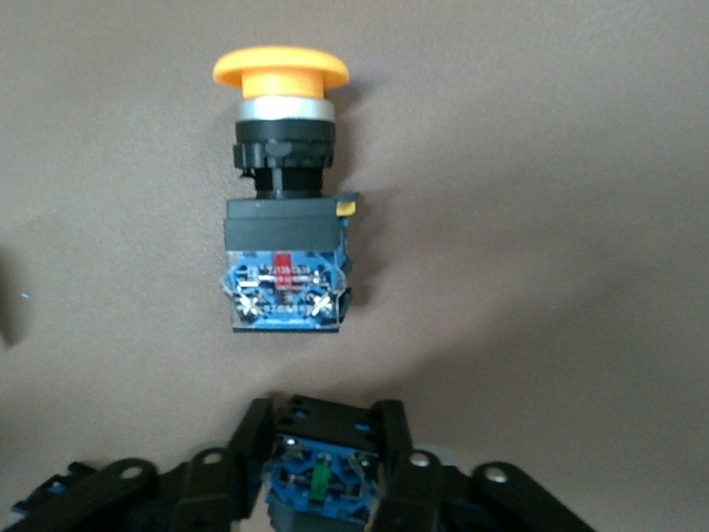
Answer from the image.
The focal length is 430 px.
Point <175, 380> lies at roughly 16.4 cm from the camera.
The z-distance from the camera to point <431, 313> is 15.2 cm.
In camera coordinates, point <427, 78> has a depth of 14.1 cm.
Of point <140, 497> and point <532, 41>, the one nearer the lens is point <140, 497>.
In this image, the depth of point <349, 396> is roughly 15.9 cm.
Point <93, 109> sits 15.1 cm from the camera.
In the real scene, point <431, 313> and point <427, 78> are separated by 7.9 cm, point to point.
